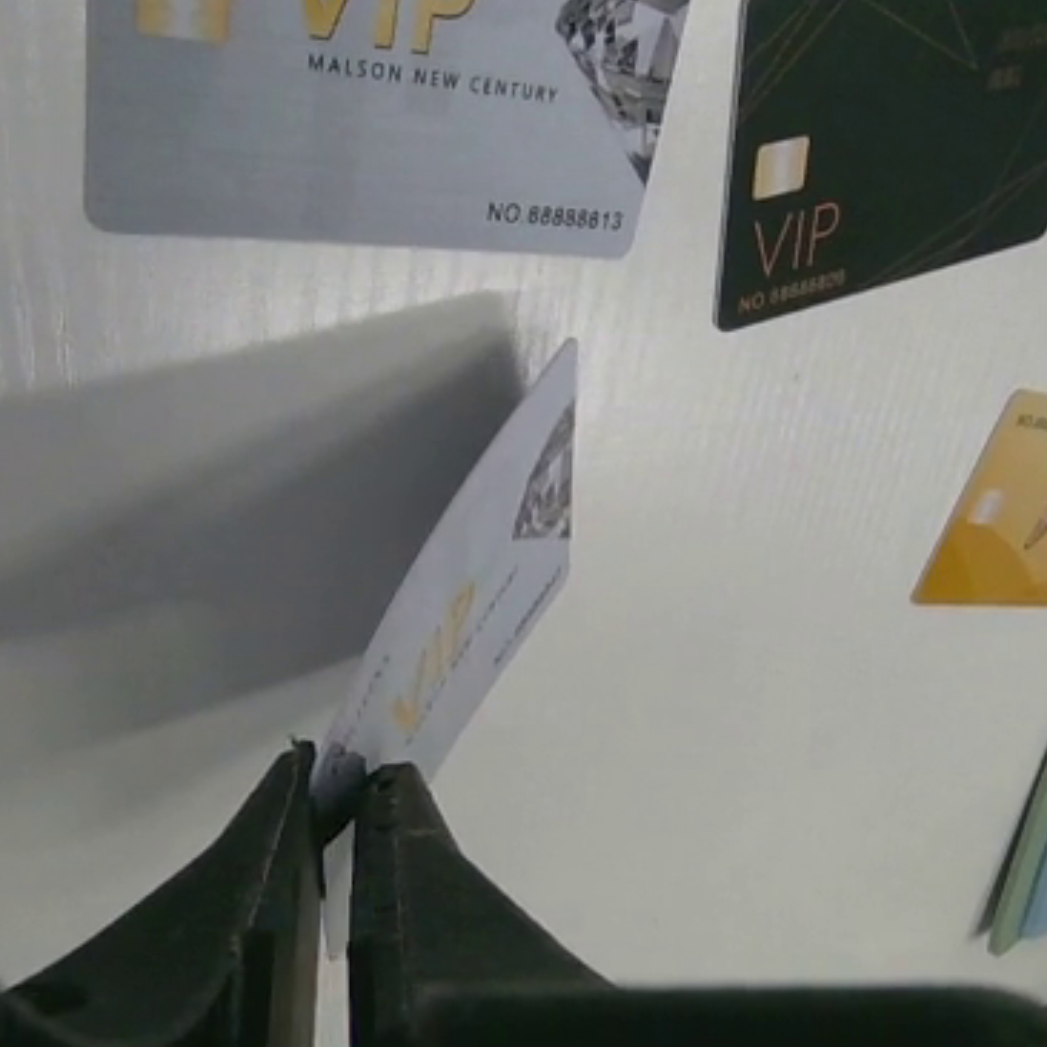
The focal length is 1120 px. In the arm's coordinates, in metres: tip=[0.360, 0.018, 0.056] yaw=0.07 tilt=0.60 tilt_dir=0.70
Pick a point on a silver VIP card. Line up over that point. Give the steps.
Silver VIP card: at (387, 95)
Where the gripper would land: (241, 647)
Offset right in the picture ≈ 0.025 m
Offset up in the picture ≈ 0.079 m
Picture right, in the arm's axes = (cos(yaw), sin(yaw)) = (cos(0.07), sin(0.07)) = (0.998, 0.070)
Picture up, in the arm's axes = (-sin(yaw), cos(yaw)) = (-0.070, 0.998)
Move = offset right × picture right + offset up × picture up = 0.025 × (0.998, 0.070) + 0.079 × (-0.070, 0.998) = (0.019, 0.081) m
Goal = tip + move = (0.360, 0.018) + (0.019, 0.081) = (0.379, 0.099) m
Length of the move = √(0.019² + 0.081²) = 0.083 m
Lined up to begin with (within 0.02 m)? 0.083 ≥ 0.02, so no
